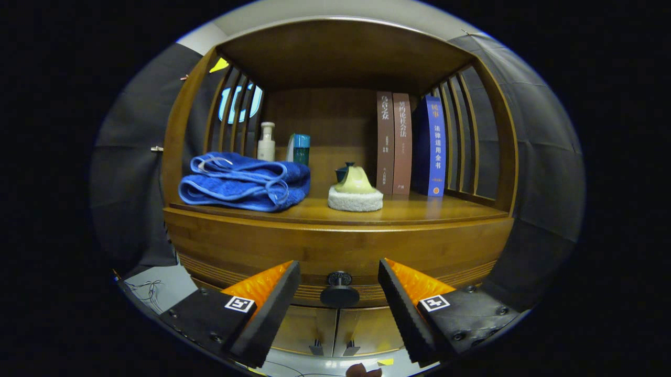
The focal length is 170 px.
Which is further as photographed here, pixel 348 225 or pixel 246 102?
pixel 246 102

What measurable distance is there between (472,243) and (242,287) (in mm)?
234

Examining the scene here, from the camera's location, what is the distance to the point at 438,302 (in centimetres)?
5.9

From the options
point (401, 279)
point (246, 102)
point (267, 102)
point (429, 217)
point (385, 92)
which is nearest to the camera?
point (401, 279)

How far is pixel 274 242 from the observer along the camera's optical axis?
0.15 metres

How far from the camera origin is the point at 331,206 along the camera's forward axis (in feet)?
0.71

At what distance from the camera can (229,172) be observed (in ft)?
0.64

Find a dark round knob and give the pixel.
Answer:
(340, 290)

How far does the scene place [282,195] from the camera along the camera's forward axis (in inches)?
7.08

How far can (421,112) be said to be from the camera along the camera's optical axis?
33.2 cm

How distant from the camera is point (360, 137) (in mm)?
481

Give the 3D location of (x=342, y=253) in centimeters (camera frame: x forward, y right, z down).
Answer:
(15.0, 0.3, 6.2)

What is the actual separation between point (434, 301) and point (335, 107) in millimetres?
554

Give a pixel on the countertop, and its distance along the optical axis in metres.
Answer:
(419, 212), 0.202 metres

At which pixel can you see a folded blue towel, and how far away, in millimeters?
[246, 180], 183 millimeters

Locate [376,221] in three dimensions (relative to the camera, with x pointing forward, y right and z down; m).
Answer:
(0.167, 0.037, 0.030)

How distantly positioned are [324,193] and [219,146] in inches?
10.05

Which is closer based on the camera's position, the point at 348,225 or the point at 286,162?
the point at 348,225

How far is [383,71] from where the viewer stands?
1.063ft

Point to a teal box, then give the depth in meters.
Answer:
[300, 149], 0.366 meters

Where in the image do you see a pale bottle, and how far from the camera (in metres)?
(266, 141), 0.362 metres

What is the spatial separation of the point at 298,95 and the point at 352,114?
19.6 cm
